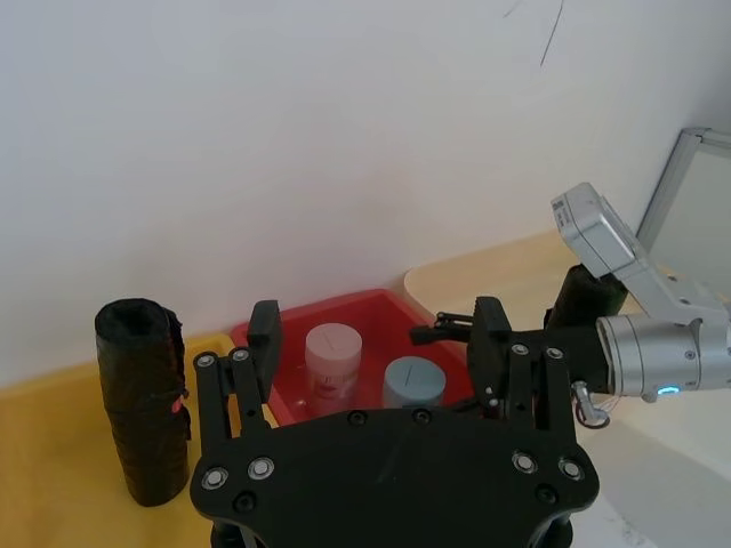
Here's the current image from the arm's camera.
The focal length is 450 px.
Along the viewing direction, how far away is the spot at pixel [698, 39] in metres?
0.679
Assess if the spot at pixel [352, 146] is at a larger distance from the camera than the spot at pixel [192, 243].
Yes
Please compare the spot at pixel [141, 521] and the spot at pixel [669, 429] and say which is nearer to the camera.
spot at pixel [141, 521]
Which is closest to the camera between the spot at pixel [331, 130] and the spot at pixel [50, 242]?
spot at pixel [50, 242]
